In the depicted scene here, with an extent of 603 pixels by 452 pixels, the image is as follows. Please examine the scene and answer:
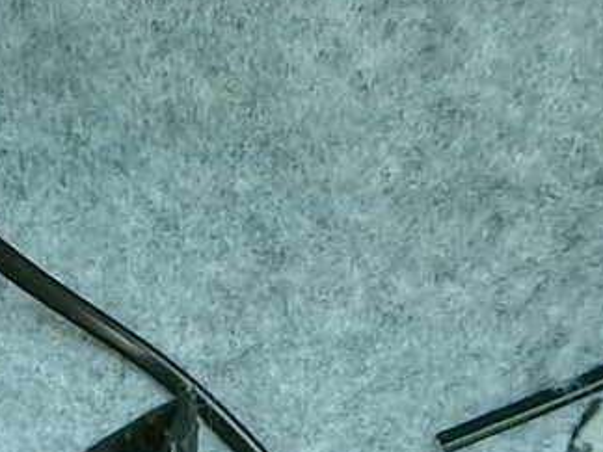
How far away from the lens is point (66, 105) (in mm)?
171

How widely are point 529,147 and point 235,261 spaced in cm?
6.3

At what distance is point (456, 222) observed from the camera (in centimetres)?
17.3

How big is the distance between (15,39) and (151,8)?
28 millimetres

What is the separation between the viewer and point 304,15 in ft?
0.567

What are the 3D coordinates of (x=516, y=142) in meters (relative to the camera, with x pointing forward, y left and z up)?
(0.173, -0.043, 0.016)

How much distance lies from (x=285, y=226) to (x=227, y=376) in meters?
0.033

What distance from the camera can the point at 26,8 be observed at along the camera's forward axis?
0.171 metres

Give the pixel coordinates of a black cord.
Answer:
[205,415]

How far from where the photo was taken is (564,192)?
173 mm

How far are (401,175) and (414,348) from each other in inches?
1.39

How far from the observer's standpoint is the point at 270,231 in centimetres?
17.2

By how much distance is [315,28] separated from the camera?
17.3 cm

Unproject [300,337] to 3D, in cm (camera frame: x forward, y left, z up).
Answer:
(17.1, 0.0, -2.3)

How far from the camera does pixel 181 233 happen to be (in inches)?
6.75
